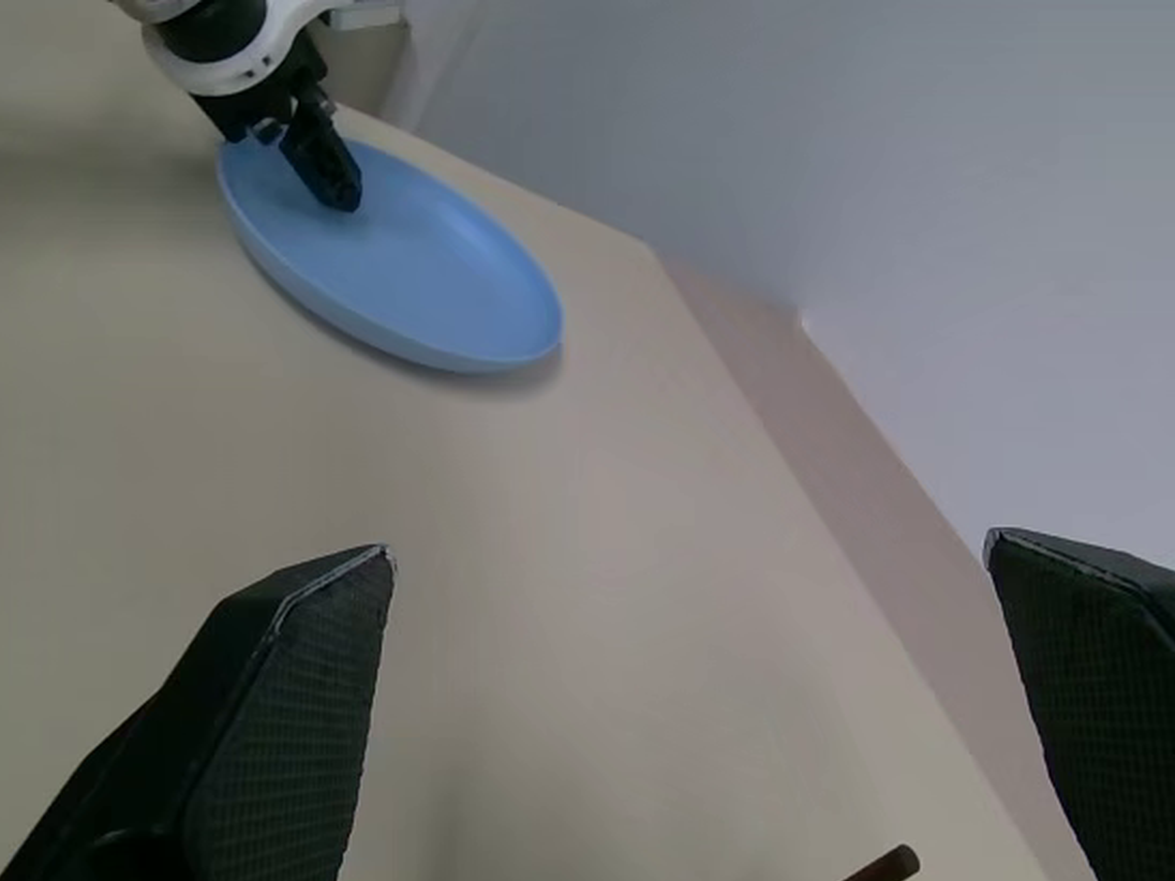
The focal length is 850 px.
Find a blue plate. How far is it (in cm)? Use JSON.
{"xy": [414, 273], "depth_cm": 46.6}
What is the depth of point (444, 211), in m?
0.528
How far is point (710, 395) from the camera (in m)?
0.609
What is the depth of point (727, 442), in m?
0.570
